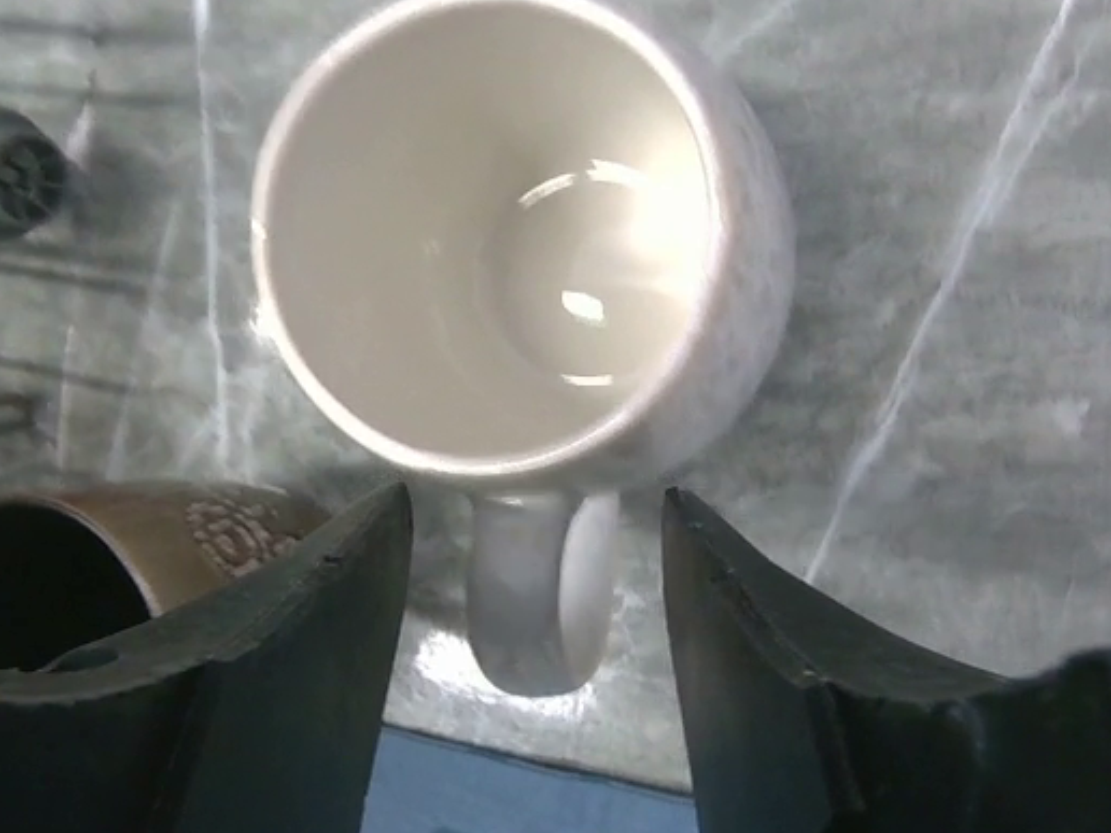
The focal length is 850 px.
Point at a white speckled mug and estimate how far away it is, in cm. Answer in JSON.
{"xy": [524, 222], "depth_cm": 17.9}
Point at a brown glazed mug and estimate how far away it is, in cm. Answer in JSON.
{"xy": [24, 577], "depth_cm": 18.1}
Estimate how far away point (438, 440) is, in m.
0.140
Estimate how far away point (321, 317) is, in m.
0.144
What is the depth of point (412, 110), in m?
0.143
